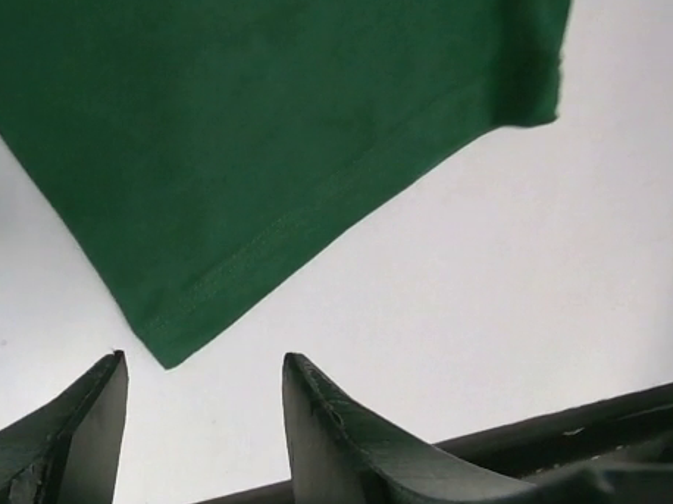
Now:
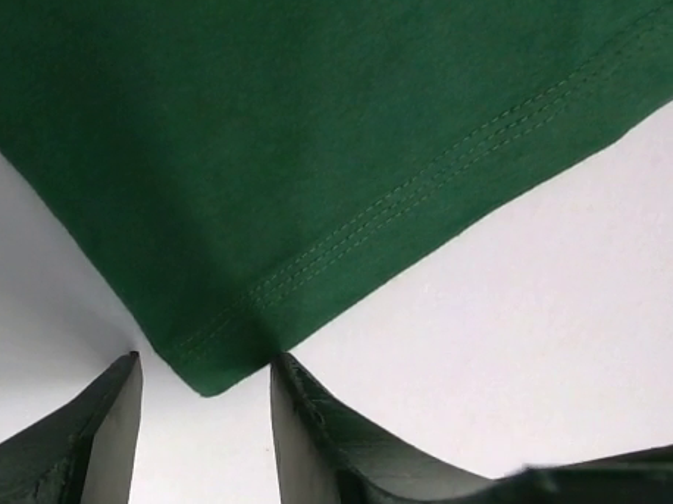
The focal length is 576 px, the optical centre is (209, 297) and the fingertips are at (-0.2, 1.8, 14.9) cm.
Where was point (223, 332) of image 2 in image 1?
[180, 315]
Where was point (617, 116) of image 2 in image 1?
[407, 170]
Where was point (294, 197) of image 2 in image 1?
[221, 220]
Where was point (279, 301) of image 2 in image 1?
[216, 293]
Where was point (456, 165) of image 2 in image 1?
[318, 200]
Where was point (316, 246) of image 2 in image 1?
[236, 254]
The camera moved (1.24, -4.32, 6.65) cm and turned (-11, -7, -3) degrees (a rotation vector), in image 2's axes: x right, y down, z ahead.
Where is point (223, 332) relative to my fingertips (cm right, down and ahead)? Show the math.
In image 1: (180, 315)
Lens distortion: small
Without the rotation = (180, 315) rotated by (11, 7, 3) degrees = (253, 204)
Disparity in y = 204 − 332 = -128 px
Pixels from centre = 204 − 297 = -93 px
Depth = (focal length × move down − pixels from centre × move ahead) / disparity = (576 × (-4.32) − (-93) × 6.65) / (-128) = (-2488.32 − (-618.45)) / (-128) = -1869.87 / (-128) = 14.6 cm
Right of the camera = (x − centre x) × depth / focal length = (223 − 209) × 14.6 / 576 = 0.4 cm
Down from the camera = (y − centre y) × depth / focal length = (332 − 297) × 14.6 / 576 = 0.9 cm
Offset = (right, down, depth) − fingertips = (0.4, 0.9, 14.6) − (-0.2, 1.8, 14.9) = (0.6, -0.9, -0.3) cm
Would closing now pinch that exact spot? yes
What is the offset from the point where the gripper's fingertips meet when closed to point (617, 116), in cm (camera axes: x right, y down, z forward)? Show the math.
In image 1: (407, 170)
Lens distortion: small
Without the rotation = (407, 170) rotated by (11, 7, 3) degrees = (516, 51)
Disparity in x = 516 − 617 = -101 px
Pixels from centre = 516 − 209 = 307 px
Depth = (focal length × move right − pixels from centre × move ahead) / disparity = (576 × 1.24 − 307 × 6.65) / (-101) = (714.24 − 2041.55) / (-101) = -1327.31 / (-101) = 13.1 cm
Right of the camera ≈ 9.4 cm
Down from the camera ≈ -4.2 cm
Offset = (right, down, depth) − fingertips = (9.4, -4.2, 13.1) − (-0.2, 1.8, 14.9) = (9.6, -6.0, -1.8) cm
Would closing now pinch that exact spot? no
